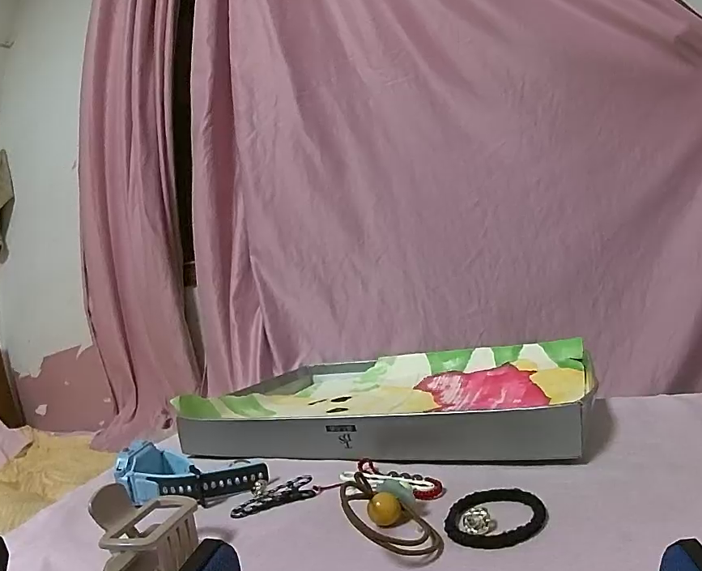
Operator: Report the depth value at the surface at (x=316, y=156). Give it in centimeters.
Robot: 128.3 centimeters.
Operator: Between the surface at (x=316, y=156) and the surface at (x=353, y=347), what's the distance, in centimeters?
Robot: 50.6 centimeters.
Operator: Which is nearest the camera out of the surface at (x=389, y=74) and the surface at (x=662, y=38)?
Robot: The surface at (x=662, y=38).
Operator: Can you tell how far the surface at (x=359, y=19) is from the camera, in centimeters?
Robot: 130.3 centimeters.
